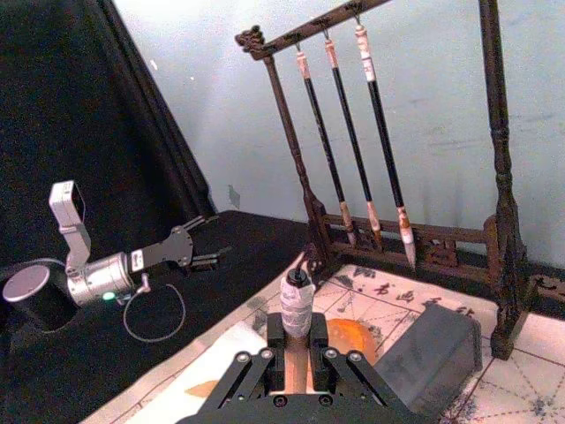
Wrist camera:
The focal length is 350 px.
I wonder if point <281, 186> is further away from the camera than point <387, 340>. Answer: Yes
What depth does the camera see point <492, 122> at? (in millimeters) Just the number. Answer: 281
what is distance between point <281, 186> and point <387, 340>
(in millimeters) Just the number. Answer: 462
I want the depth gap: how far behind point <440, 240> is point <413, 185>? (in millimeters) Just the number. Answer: 139
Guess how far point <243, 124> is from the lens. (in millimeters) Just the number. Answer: 778
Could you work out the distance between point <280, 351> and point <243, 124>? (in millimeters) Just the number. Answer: 690
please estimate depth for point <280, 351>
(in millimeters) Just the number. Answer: 141
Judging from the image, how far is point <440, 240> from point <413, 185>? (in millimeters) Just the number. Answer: 157
